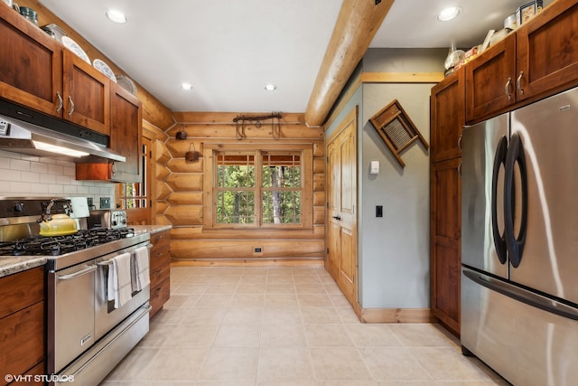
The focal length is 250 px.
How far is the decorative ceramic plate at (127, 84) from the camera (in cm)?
278.9
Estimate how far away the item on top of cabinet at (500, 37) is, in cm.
190.9
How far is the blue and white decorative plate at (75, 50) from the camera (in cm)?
203.6
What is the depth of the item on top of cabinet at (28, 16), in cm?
167.7
